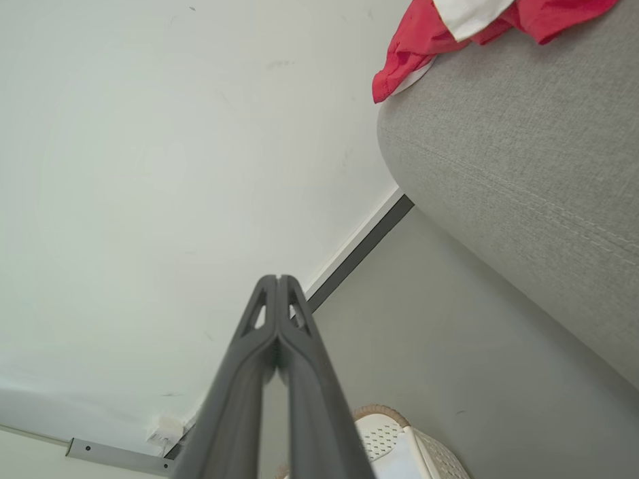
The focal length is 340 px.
The seat @ (562,149) has a depth from the camera of 9 inches.
The spot at (389,225) has a depth from the camera of 33 inches.
The distance from the camera to the spot at (87,432) minus the distance to the spot at (504,98) comes out to 26 inches.
Depth-wise, of the spot at (46,317) and the spot at (633,60), the nearer is the spot at (633,60).
Of the spot at (238,272) and the spot at (60,166), the one in front from the camera's view is the spot at (60,166).
Straight-line distance, the spot at (238,272) to the spot at (87,432): 31 inches.
